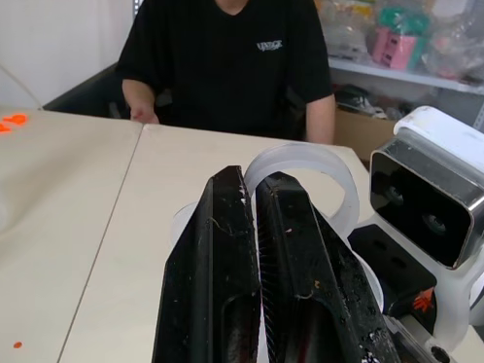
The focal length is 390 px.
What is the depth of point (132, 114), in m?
0.940
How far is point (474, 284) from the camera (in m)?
0.171
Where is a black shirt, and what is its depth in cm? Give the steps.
Position in the image: (226, 40)
Endpoints: (119, 61), (324, 46)
Size in the image = sqrt((324 - 119)**2 + (61 - 46)**2) = 206 px
Real size ~ 53.3 cm
Depth = focal length * real size / size in the image = 390 * 53.3 / 206 = 100.9 cm
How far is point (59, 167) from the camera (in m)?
0.530
